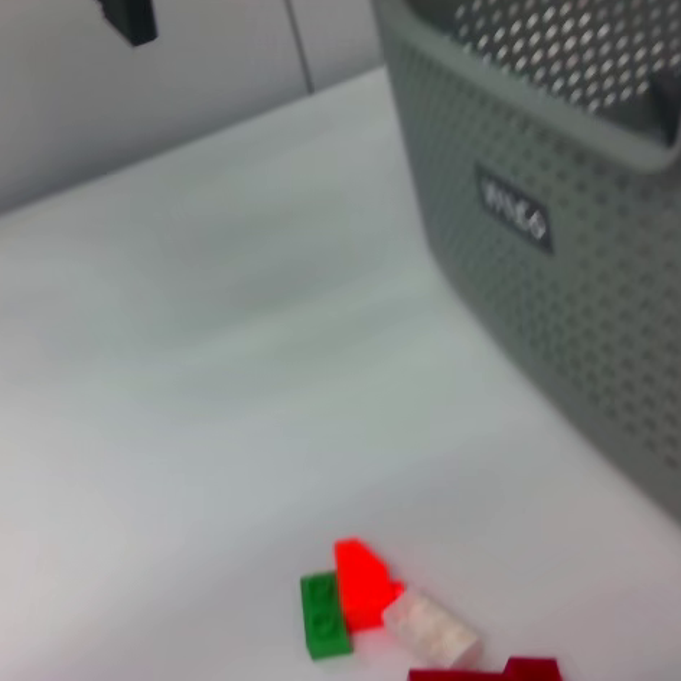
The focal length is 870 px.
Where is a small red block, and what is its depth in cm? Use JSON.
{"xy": [365, 587], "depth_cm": 32.1}
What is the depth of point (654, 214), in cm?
24.3
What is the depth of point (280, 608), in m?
0.342
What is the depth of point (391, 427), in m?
0.402
